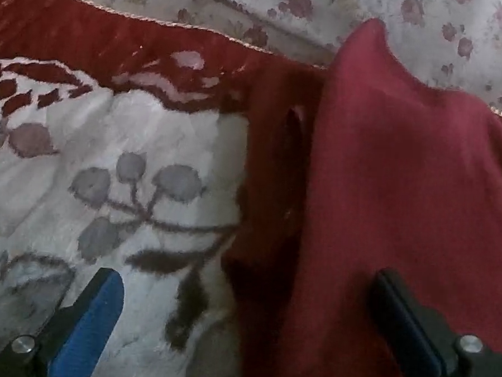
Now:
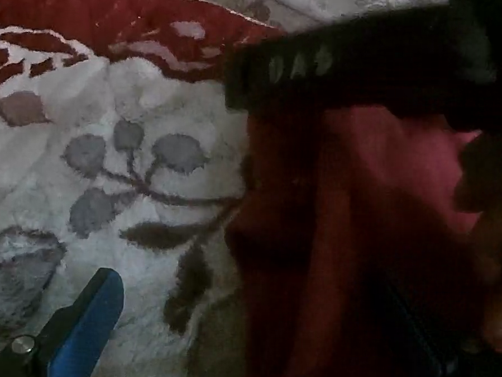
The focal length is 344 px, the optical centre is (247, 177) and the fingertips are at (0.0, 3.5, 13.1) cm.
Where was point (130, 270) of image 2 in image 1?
[133, 293]
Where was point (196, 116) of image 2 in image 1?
[195, 146]
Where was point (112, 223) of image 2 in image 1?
[117, 250]
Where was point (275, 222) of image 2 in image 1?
[268, 247]
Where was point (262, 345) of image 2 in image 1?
[254, 362]
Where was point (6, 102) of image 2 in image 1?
[15, 133]
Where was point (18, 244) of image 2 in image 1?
[30, 270]
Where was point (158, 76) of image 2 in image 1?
[159, 108]
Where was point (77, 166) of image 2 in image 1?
[83, 197]
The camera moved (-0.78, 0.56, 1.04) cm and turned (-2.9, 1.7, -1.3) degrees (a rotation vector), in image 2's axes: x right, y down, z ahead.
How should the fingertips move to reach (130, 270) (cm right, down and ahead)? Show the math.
Match in image 1: (133, 293)
Lens distortion: too large to triangulate
Estimated depth: about 13.0 cm
Right of the camera: about -4.7 cm
Down from the camera: about 3.8 cm
From the fingertips = (right, down, depth) - fingertips = (-4.7, 3.8, 13.0) - (0.0, 3.5, 13.1) = (-4.7, 0.3, -0.1) cm
Between the fingers? maybe
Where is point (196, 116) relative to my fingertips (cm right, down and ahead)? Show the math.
Match in image 1: (195, 146)
Lens distortion: small
Corrected for the turn = (195, 146) rotated by (2.9, -1.7, 1.3) degrees = (185, 127)
Parallax in x = 185 - 196 = -11 px
Pixels from centre = 185 - 247 = -62 px
Depth = (focal length * move right - pixels from centre * move ahead) / parallax = (344 * (-0.78) - (-62) * 1.04) / (-11) = (-268.32 - (-64.48)) / (-11) = -203.84 / (-11) = 18.5 cm
Right of the camera = (x - centre x) * depth / focal length = (196 - 247) * 18.5 / 344 = -2.7 cm
Down from the camera = (y - centre y) * depth / focal length = (116 - 177) * 18.5 / 344 = -3.3 cm
From the fingertips = (right, down, depth) - fingertips = (-2.7, -3.3, 18.5) - (0.0, 3.5, 13.1) = (-2.7, -6.8, 5.4) cm
Between the fingers? no
